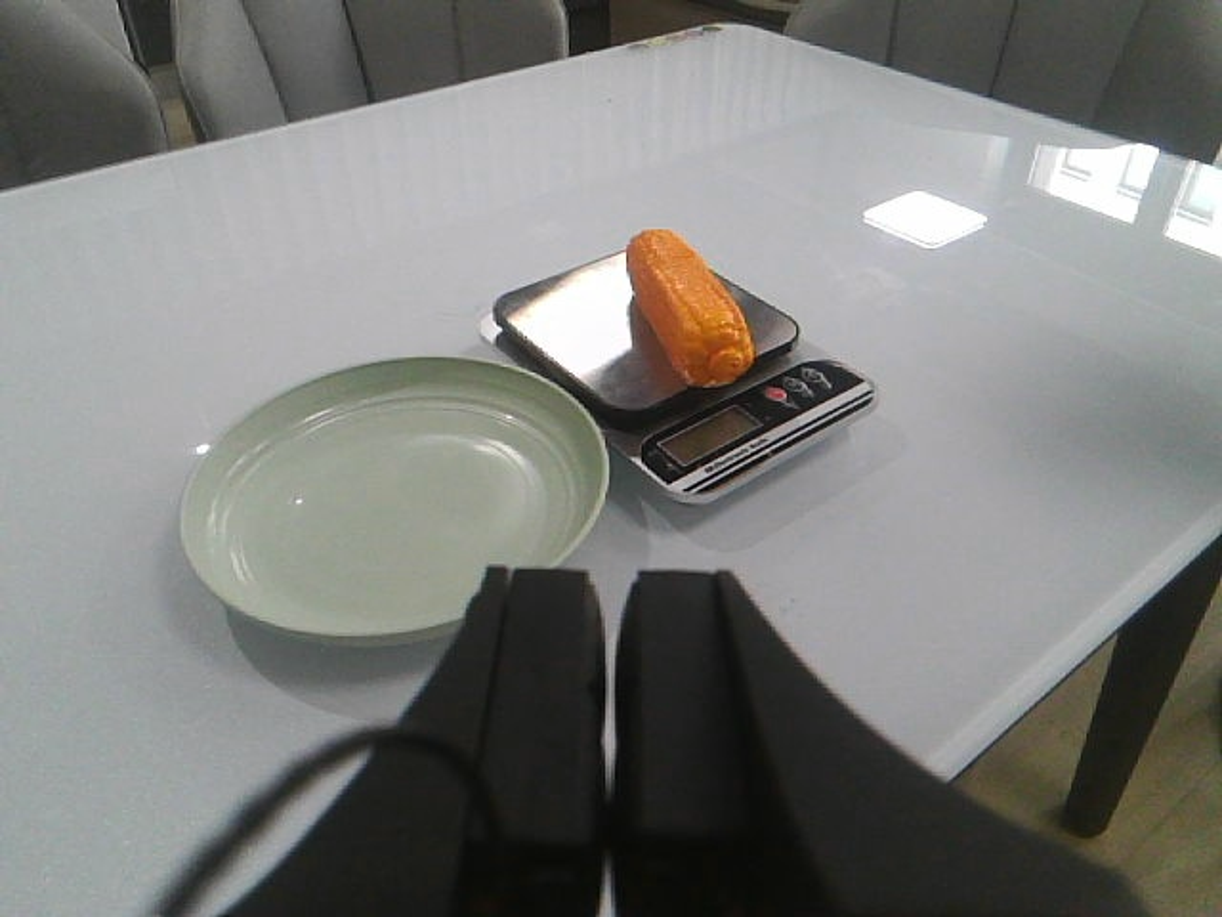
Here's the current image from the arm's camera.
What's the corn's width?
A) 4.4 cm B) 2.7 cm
A
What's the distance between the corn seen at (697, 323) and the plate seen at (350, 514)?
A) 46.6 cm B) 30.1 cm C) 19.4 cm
C
